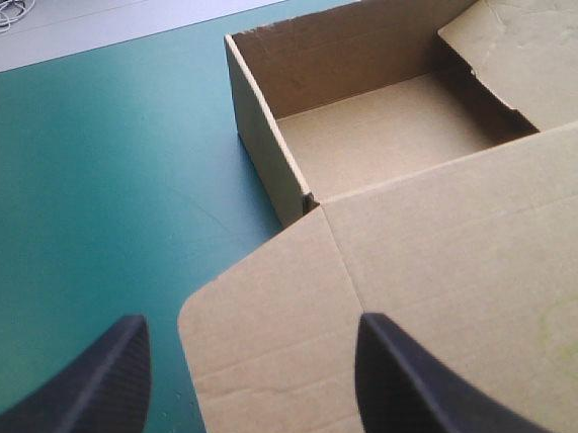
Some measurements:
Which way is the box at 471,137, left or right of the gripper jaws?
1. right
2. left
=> 1.
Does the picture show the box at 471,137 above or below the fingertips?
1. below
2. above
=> 2.
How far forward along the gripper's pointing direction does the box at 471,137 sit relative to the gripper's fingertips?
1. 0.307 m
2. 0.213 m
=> 1.
